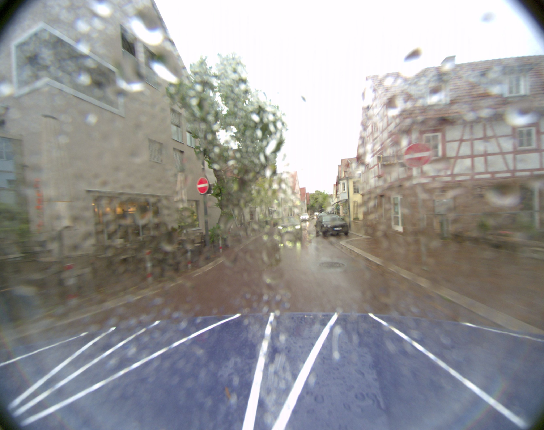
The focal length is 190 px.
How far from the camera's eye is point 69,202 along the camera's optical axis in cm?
541

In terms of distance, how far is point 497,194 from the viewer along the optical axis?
8.87 meters

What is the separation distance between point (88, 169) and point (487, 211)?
735 inches

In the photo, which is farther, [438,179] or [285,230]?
[285,230]

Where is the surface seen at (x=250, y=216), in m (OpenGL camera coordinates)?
(-3.17, 0.02, -26.57)

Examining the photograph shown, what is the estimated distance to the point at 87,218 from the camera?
8.66 meters

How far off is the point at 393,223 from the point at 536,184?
5.78m

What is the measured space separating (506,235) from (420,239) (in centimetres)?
270

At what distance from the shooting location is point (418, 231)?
932cm

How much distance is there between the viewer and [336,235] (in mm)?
14080

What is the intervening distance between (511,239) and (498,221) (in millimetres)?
3137

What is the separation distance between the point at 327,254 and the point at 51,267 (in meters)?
8.04

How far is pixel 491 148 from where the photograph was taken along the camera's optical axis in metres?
8.84

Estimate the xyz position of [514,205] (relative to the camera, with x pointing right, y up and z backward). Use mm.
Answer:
(11138, 517, -8813)

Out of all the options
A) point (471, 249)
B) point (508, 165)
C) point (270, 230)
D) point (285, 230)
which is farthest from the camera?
point (270, 230)

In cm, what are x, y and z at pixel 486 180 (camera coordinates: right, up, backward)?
(998, 172, -893)

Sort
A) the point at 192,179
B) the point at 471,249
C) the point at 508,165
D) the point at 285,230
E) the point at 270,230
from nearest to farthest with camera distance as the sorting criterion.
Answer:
the point at 471,249 < the point at 508,165 < the point at 285,230 < the point at 192,179 < the point at 270,230

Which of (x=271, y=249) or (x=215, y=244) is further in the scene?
(x=271, y=249)

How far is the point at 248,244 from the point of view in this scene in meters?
11.2

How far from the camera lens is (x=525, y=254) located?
16.7 feet

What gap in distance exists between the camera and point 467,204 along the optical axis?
9042mm

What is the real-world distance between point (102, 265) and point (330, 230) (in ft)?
37.1

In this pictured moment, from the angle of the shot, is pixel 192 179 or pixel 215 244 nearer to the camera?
pixel 215 244
